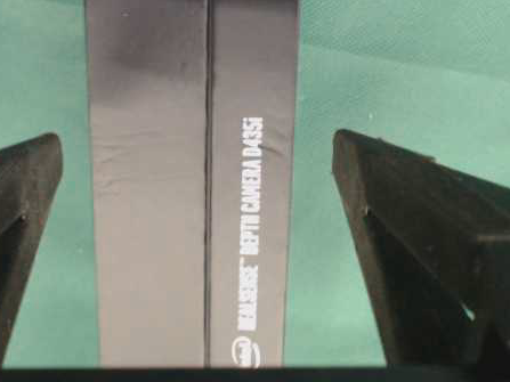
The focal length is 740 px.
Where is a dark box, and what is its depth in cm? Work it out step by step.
Pixel: (193, 121)
Opposite edges: (89, 114), (294, 114)
Size in pixels = 294 - 89 = 205 px
Actual size: about 5.0 cm
Depth = focal length * actual size / size in pixels = 740 * 5.0 / 205 = 18.0 cm
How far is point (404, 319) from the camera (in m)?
0.121
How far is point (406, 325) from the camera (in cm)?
12.0
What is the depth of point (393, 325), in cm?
12.4
